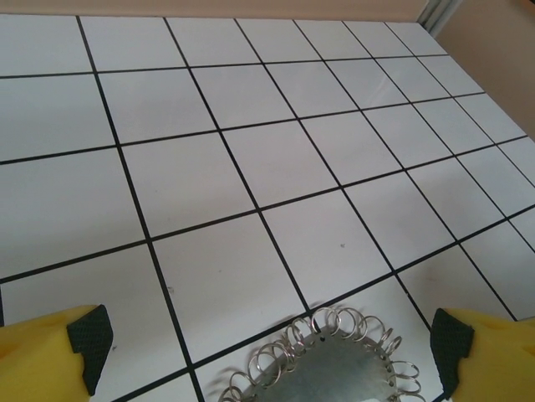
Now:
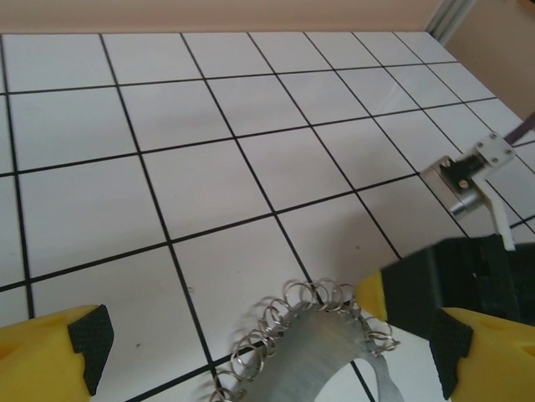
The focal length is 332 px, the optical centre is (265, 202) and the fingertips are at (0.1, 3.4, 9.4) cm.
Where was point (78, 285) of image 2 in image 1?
[51, 285]
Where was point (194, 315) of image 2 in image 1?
[173, 316]
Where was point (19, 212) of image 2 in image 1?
out of view
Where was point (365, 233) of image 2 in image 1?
[351, 231]
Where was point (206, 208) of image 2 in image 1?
[188, 204]
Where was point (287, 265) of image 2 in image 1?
[272, 264]
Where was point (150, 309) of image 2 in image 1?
[127, 310]
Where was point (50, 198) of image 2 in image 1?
[23, 192]
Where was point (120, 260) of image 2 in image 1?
[97, 259]
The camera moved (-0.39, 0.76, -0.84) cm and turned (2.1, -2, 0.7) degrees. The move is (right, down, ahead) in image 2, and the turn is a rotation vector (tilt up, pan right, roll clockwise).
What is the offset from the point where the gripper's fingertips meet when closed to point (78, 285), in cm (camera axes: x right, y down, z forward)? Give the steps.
Same point in image 1: (51, 285)
Lens distortion: small
Corrected for the turn = (51, 285) rotated by (-2.1, 2, -0.7) degrees = (66, 299)
Shift in y = 299 - 285 = 14 px
Pixels from centre = 299 - 202 = 97 px
Depth = (focal length * move down - pixels from centre * move ahead) / shift = (332 * 0.76 - 97 * (-0.84)) / 14 = (252.32 - (-81.48)) / 14 = 333.8 / 14 = 23.8 cm
Right of the camera ≈ -13.6 cm
Down from the camera ≈ 6.0 cm
From the fingertips = (right, down, depth) - fingertips = (-13.6, 6.0, 23.8) - (0.1, 3.4, 9.4) = (-13.7, 2.6, 14.4) cm
Is that point where the fingertips would close? no
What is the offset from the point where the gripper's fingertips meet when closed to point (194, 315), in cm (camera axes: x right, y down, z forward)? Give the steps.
Same point in image 1: (173, 316)
Lens distortion: small
Corrected for the turn = (173, 316) rotated by (-2.1, 2, -0.7) degrees = (186, 330)
Shift in y = 330 - 315 = 15 px
Pixels from centre = 330 - 202 = 128 px
Depth = (focal length * move down - pixels from centre * move ahead) / shift = (332 * 0.76 - 128 * (-0.84)) / 15 = (252.32 - (-107.52)) / 15 = 359.84 / 15 = 24.0 cm
Right of the camera = (x - centre x) * depth / focal length = (194 - 265) * 24.0 / 332 = -5.1 cm
Down from the camera = (y - centre y) * depth / focal length = (315 - 202) * 24.0 / 332 = 8.2 cm
From the fingertips = (right, down, depth) - fingertips = (-5.1, 8.2, 24.0) - (0.1, 3.4, 9.4) = (-5.2, 4.8, 14.6) cm
Is that point where the fingertips would close? no
